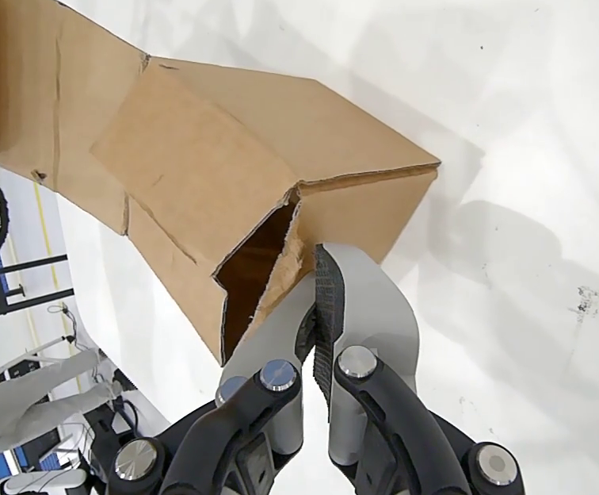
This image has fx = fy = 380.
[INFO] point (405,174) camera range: 5.3 in
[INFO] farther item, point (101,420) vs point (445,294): point (101,420)
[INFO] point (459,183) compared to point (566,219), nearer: point (566,219)
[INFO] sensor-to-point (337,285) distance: 3.9 in
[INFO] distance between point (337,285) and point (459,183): 3.0 in
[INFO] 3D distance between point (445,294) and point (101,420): 116.1 in
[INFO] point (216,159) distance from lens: 4.4 in
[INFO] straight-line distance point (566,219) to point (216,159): 4.5 in
